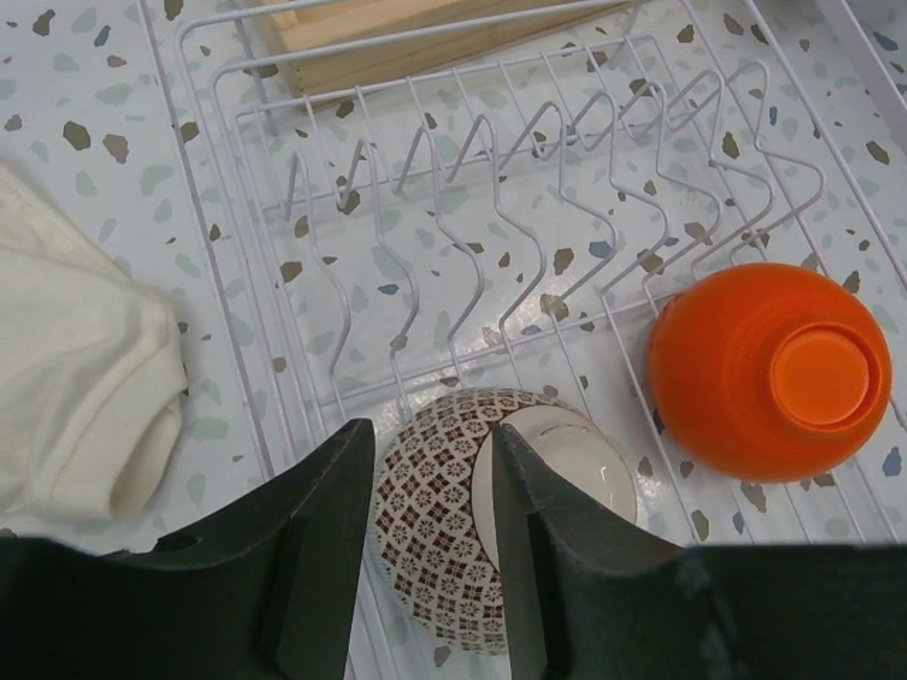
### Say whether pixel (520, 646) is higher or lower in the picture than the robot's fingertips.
Lower

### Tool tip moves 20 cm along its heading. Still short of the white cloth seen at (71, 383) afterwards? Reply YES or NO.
NO

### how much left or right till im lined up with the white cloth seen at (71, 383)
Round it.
Left by 17 cm

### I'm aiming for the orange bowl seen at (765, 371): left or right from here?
Right

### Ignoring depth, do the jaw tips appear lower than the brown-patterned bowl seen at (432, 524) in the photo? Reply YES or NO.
NO

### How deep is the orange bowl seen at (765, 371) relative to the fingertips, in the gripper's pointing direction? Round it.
7 cm

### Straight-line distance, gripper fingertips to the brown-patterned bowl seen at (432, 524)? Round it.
7 cm

